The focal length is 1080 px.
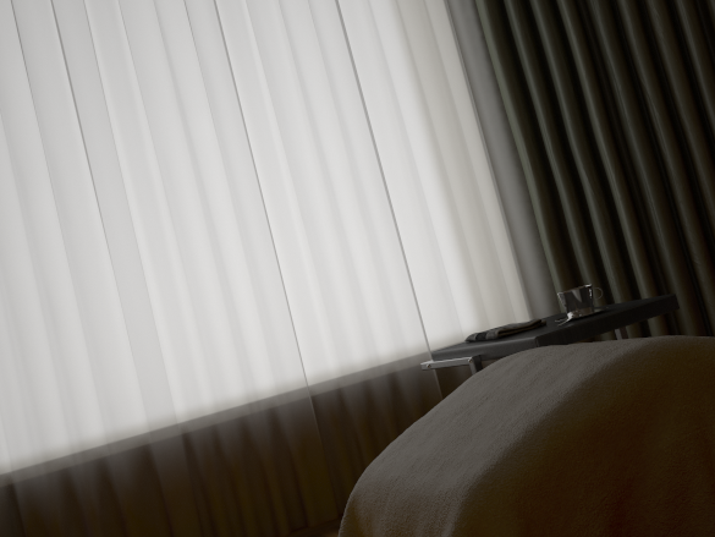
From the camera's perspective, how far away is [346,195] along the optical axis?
3.81m

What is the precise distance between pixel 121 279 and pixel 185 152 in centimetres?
48

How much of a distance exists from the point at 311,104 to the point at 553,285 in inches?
44.1

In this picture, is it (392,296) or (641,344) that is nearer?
(641,344)

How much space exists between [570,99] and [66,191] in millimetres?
1763

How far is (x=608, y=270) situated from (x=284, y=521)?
1.41 metres

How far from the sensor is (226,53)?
369 centimetres

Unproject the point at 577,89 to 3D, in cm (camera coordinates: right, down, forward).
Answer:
(79, -64, 385)

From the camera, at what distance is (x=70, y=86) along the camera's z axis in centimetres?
352

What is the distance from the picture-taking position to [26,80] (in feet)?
11.4

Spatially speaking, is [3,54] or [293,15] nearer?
[3,54]

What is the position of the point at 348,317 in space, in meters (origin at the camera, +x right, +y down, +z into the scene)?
(-0.03, 0.17, 3.76)

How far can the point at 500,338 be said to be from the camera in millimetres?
2984

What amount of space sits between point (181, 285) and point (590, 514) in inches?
78.6

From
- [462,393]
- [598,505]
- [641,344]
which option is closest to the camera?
[598,505]

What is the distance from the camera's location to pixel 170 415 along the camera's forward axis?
3.49 m

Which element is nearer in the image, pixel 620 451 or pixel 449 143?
pixel 620 451

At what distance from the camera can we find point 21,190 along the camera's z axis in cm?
341

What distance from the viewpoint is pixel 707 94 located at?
3.65m

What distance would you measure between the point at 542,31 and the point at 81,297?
185 centimetres

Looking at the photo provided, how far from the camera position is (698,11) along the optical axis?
3.71m

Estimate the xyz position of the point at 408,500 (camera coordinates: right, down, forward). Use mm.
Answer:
(97, 438, 2071)

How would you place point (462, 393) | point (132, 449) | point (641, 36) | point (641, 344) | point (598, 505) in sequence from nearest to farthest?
point (598, 505), point (641, 344), point (462, 393), point (132, 449), point (641, 36)
